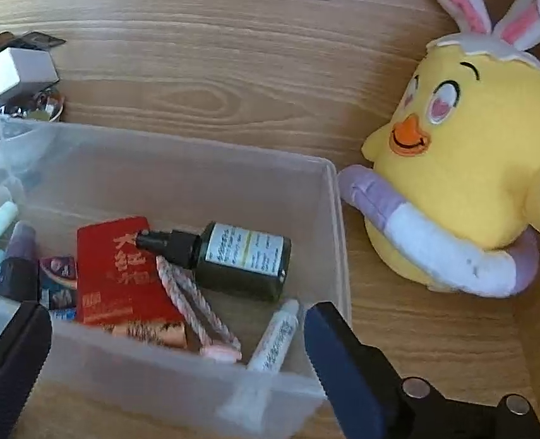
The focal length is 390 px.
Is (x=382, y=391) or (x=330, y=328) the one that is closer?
(x=382, y=391)

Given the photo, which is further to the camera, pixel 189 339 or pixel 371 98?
pixel 371 98

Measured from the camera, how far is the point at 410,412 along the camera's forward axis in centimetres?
7.2

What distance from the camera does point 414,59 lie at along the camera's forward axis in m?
0.306

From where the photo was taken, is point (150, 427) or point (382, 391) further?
point (150, 427)

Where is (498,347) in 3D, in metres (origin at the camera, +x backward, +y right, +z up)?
(-0.244, 0.175, -0.092)

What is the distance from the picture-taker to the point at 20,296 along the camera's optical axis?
0.182 m

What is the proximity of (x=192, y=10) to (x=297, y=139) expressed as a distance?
0.150 m

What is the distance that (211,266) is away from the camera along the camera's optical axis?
217 millimetres

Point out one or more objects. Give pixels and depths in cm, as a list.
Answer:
- plush chick (480, 168): 20.0 cm
- dark dropper bottle (240, 260): 21.6 cm
- red packet (120, 276): 22.5 cm

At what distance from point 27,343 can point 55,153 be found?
0.720 ft

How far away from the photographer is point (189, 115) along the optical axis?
349 millimetres

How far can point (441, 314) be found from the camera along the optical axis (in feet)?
0.864

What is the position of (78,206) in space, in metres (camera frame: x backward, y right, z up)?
(-0.282, -0.150, 0.010)

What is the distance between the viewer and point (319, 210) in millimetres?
250

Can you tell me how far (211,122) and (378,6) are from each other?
18.6 centimetres

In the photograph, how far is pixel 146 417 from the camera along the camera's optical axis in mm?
173

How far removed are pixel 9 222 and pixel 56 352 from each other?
6.33 inches
